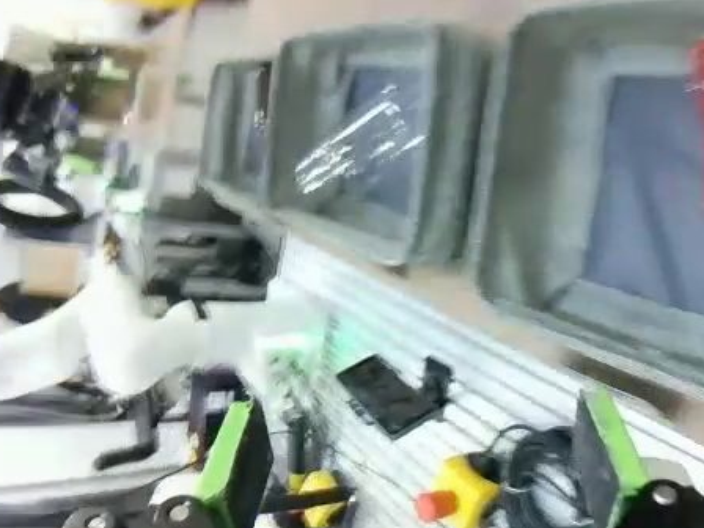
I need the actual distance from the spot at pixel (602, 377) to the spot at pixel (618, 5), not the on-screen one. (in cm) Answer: 26.9
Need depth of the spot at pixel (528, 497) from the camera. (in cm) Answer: 59.3
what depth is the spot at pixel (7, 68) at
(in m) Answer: 0.446
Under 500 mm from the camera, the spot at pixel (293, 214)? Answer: no
